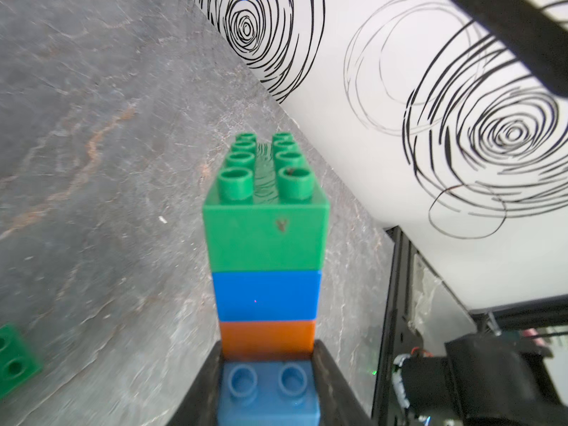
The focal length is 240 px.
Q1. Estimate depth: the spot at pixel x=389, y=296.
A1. 422mm

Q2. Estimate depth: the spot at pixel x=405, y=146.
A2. 481mm

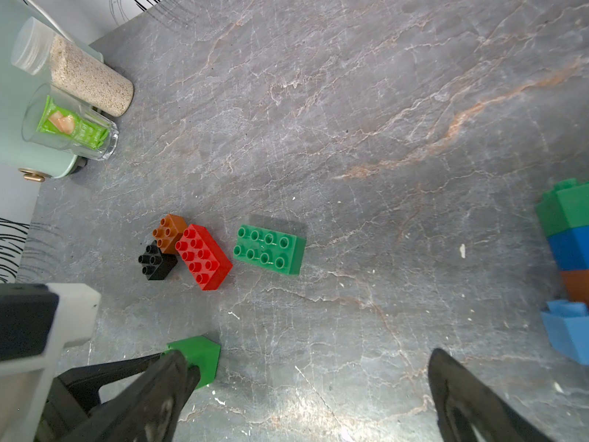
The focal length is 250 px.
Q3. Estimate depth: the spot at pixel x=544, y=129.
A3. 155mm

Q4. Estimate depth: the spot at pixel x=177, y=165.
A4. 339mm

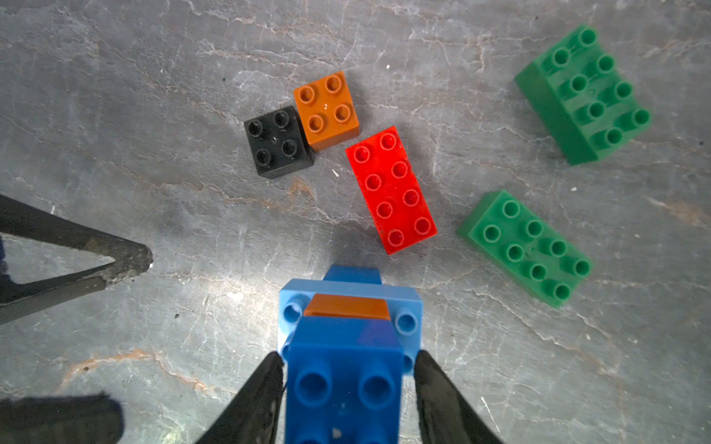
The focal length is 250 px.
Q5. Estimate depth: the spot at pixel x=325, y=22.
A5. 162mm

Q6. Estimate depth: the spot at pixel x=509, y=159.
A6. 158mm

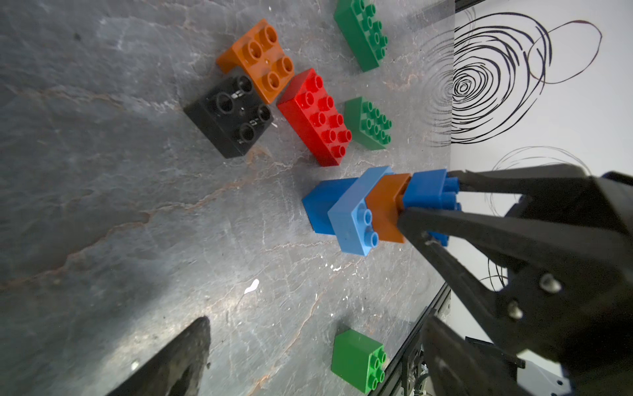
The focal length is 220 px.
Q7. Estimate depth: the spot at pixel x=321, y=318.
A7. 205mm

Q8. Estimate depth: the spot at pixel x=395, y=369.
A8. 351mm

